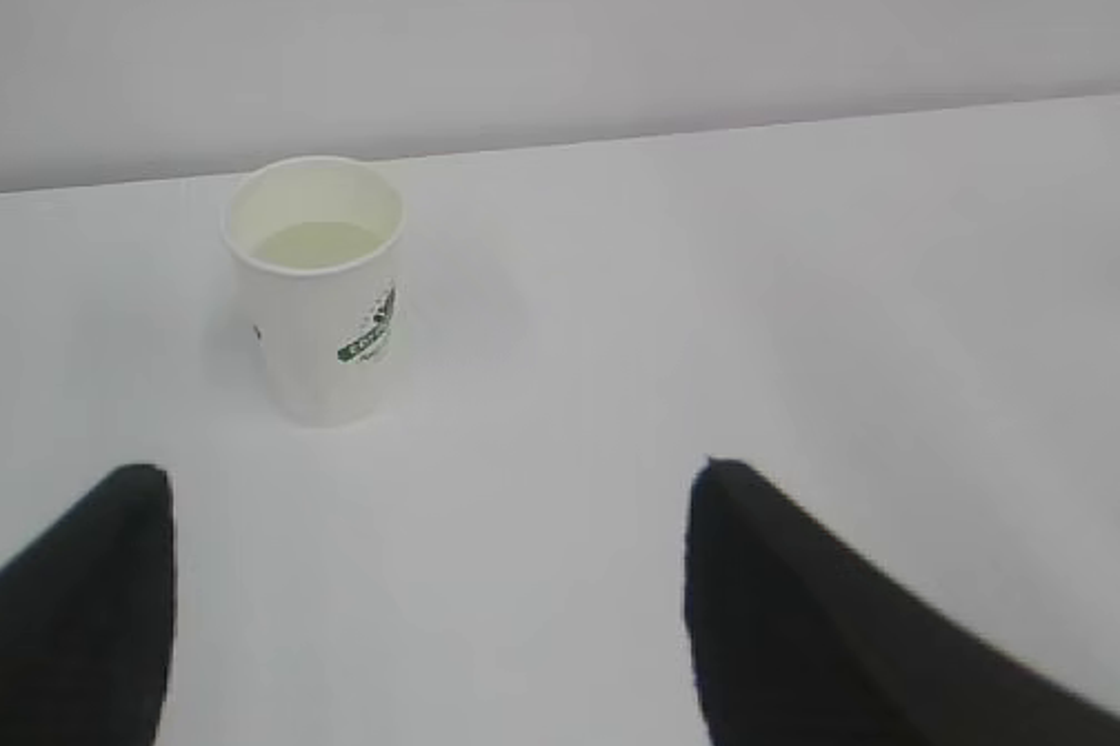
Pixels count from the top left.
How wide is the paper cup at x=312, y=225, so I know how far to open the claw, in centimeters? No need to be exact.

7cm

